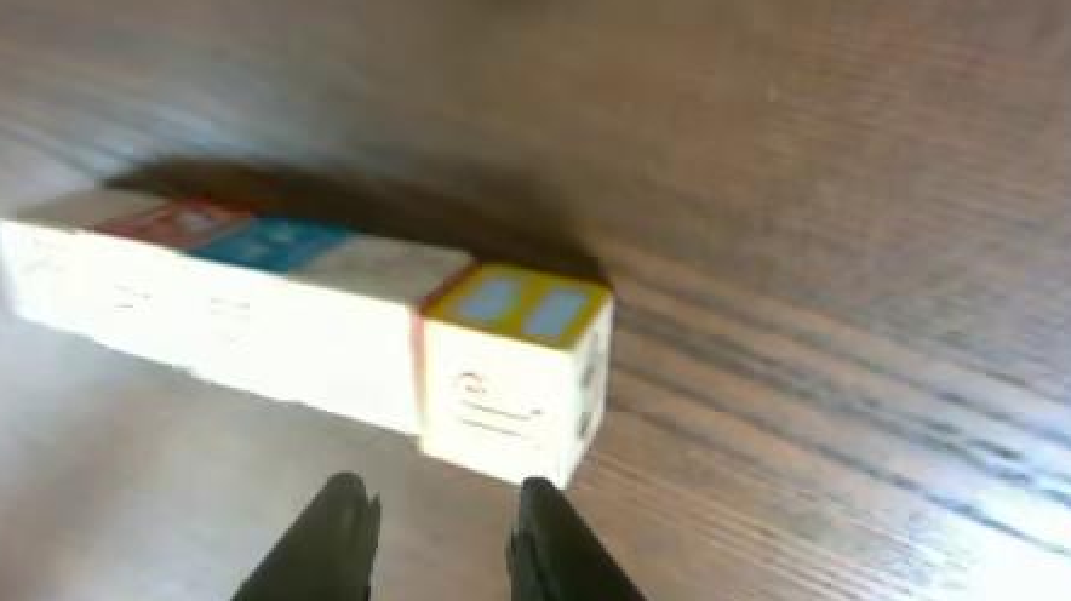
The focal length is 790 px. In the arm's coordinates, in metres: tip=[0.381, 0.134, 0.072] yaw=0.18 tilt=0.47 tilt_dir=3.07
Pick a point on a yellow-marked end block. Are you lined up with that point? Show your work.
Yellow-marked end block: pixel (517, 325)
Where the gripper would land: (573, 333)
Offset right in the picture ≈ -0.011 m
Offset up in the picture ≈ 0.000 m
Picture right, in the arm's axes = (cos(yaw), sin(yaw)) = (cos(0.18), sin(0.18)) = (0.984, 0.179)
Picture up, in the arm's axes = (-sin(yaw), cos(yaw)) = (-0.179, 0.984)
Move = offset right · picture right + offset up · picture up = -0.011 · (0.984, 0.179) + 0.000 · (-0.179, 0.984) = (-0.011, -0.002) m
Target = tip + move = (0.381, 0.134) + (-0.011, -0.002) = (0.370, 0.132) m
Length of the move = √((-0.011)² + (-0.002)²) = 0.011 m
Lined up (within 0.02 m)? 0.011 < 0.02, so yes
